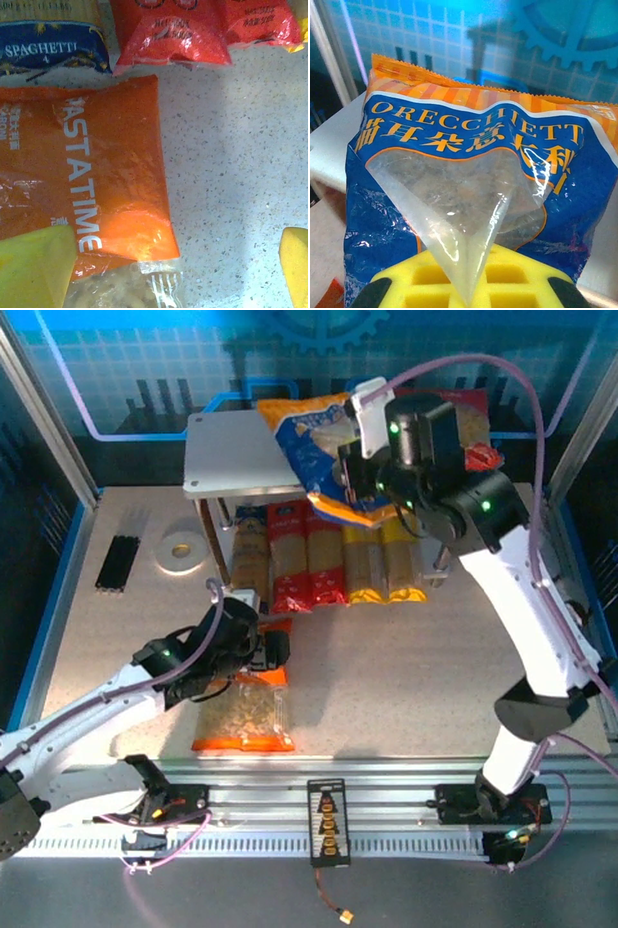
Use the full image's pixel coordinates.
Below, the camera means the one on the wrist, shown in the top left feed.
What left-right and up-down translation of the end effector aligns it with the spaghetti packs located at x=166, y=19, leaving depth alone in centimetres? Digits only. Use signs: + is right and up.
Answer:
(-0.8, 6.5)
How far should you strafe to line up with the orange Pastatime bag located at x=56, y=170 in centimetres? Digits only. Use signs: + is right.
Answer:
-8.2
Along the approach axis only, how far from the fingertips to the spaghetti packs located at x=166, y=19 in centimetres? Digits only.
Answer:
12.1
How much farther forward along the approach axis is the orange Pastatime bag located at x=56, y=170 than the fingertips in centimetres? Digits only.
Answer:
8.5
